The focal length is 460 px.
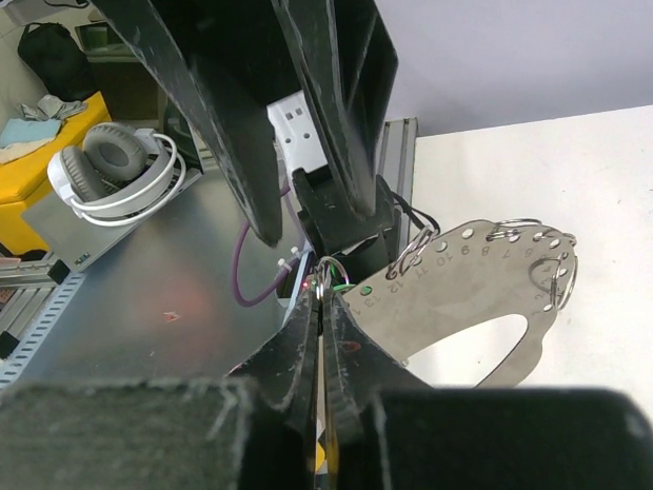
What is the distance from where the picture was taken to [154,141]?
0.741 meters

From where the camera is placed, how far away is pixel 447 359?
403mm

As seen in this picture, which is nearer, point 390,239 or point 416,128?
point 390,239

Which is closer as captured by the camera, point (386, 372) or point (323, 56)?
point (386, 372)

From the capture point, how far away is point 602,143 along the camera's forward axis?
545 mm

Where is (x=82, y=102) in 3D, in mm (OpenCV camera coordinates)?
(-1361, -793, 2520)

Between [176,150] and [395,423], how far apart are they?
29.07 inches

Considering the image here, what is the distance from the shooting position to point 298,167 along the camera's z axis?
0.421 meters

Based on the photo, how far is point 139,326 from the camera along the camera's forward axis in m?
0.548

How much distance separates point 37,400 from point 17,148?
2.778 meters

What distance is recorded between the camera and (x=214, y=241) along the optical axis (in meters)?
0.621

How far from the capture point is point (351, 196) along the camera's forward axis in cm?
16.3

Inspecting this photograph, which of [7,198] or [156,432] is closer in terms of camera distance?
[156,432]

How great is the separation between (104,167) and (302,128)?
467 millimetres

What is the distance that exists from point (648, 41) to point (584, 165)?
0.694ft

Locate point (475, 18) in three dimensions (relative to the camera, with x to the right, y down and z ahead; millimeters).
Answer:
(197, -300, 599)

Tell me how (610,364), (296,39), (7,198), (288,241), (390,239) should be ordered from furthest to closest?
(7,198)
(288,241)
(390,239)
(610,364)
(296,39)

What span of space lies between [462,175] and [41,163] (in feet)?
7.224

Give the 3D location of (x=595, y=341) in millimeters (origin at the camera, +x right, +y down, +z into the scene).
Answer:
(225, 81, 377)

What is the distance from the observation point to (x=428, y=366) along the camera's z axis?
1.326ft

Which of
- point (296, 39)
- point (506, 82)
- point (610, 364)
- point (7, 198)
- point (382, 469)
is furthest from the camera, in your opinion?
point (7, 198)

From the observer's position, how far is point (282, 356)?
9.0 centimetres

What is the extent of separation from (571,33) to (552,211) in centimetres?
27.2
